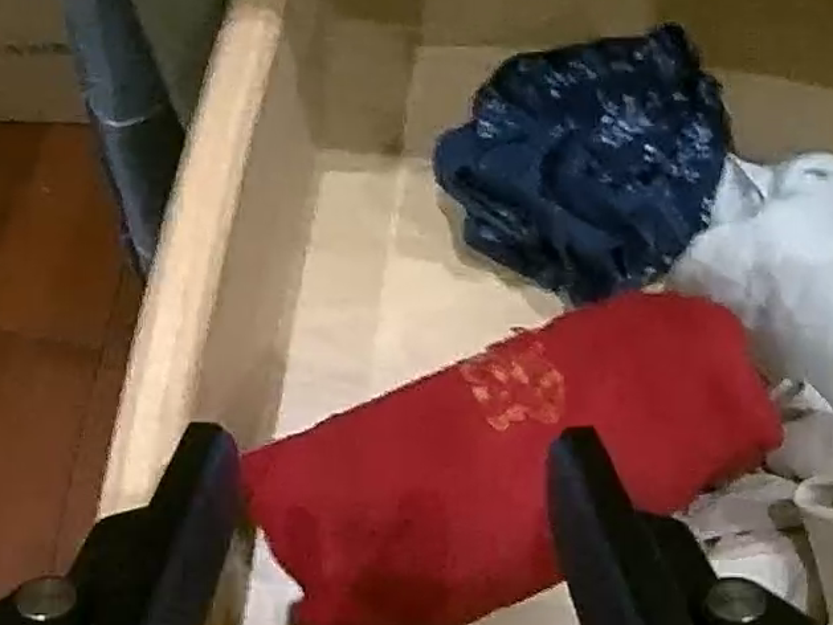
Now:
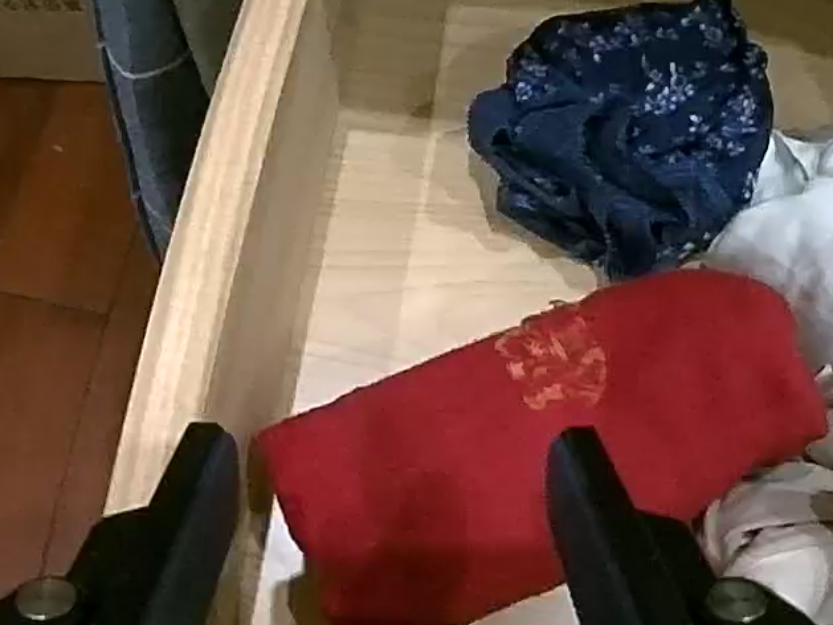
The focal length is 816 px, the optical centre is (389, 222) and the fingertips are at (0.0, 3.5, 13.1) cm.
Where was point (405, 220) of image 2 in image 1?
[377, 253]
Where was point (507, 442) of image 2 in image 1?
[475, 461]
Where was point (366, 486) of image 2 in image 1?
[346, 506]
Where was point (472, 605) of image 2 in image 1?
[453, 616]
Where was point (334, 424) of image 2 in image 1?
[313, 449]
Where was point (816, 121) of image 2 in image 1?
[774, 144]
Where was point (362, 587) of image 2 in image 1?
[346, 601]
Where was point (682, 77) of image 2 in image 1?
[638, 108]
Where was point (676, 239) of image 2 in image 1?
[636, 263]
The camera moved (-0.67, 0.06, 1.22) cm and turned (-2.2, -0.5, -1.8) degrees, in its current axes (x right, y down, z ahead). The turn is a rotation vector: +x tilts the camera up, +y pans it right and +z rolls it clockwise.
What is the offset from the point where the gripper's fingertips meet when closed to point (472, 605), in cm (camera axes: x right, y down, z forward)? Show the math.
In image 1: (453, 616)
Lens distortion: too large to triangulate
Depth by eye ≈ 16.7 cm
Right of the camera ≈ 1.8 cm
Down from the camera ≈ 8.6 cm
Offset = (right, down, depth) - fingertips = (1.8, 8.6, 16.7) - (0.0, 3.5, 13.1) = (1.8, 5.1, 3.6) cm
Is that point where the fingertips would close? no
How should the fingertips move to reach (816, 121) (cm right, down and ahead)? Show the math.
In image 1: (774, 144)
Lens distortion: too large to triangulate
Depth by eye ≈ 25.7 cm
Right of the camera ≈ 15.0 cm
Down from the camera ≈ -3.6 cm
Offset = (right, down, depth) - fingertips = (15.0, -3.6, 25.7) - (0.0, 3.5, 13.1) = (15.0, -7.1, 12.6) cm
Is that point where the fingertips would close? no
